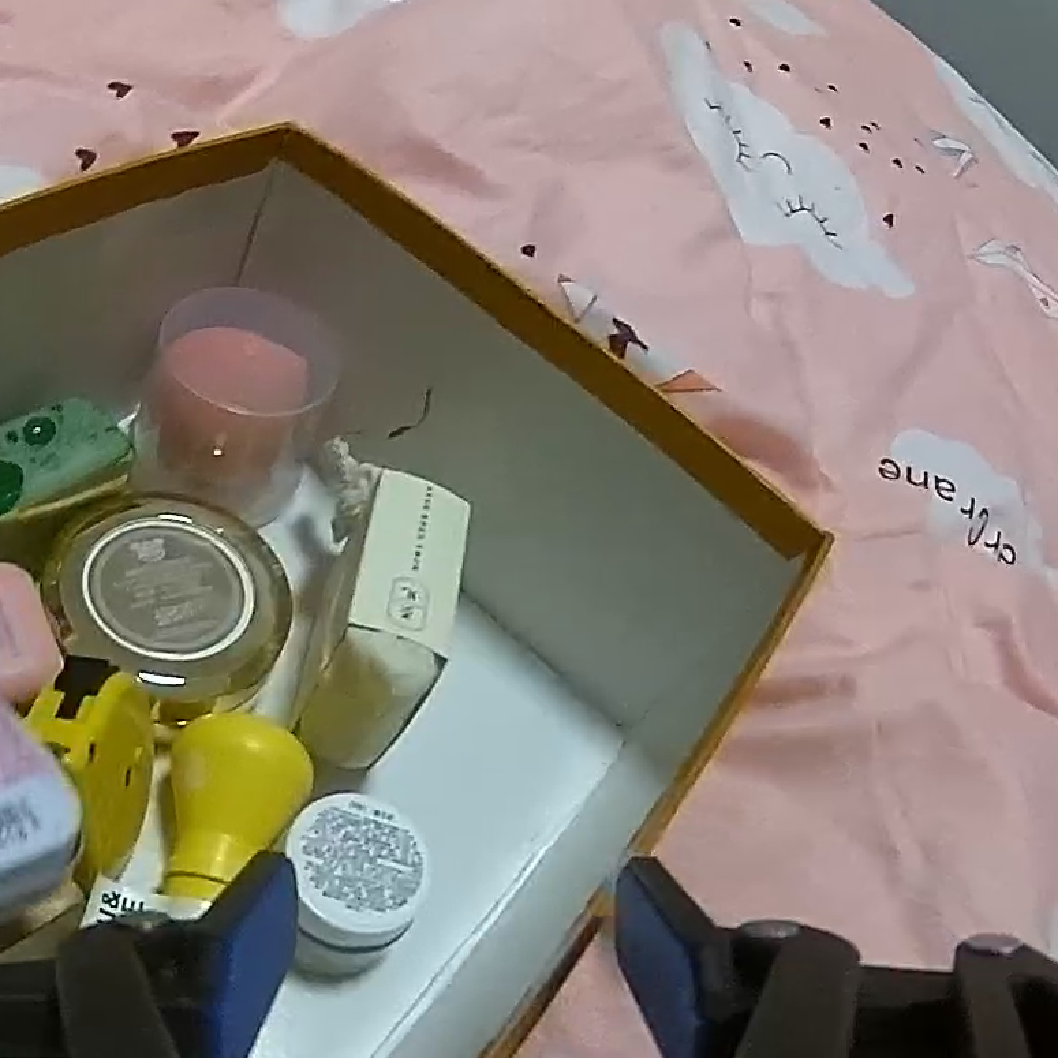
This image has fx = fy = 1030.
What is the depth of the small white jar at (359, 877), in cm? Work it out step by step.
Actual size ≈ 4.6 cm
Opposite edges: (352, 794), (367, 968)
Size in the image = √((367 - 352)² + (968 - 794)²) = 175 px
Distance = focal length × actual size / size in the image = 1030 × 4.6 / 175 = 27.1 cm
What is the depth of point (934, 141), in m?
0.797
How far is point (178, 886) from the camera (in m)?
0.242
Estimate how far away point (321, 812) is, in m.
0.257
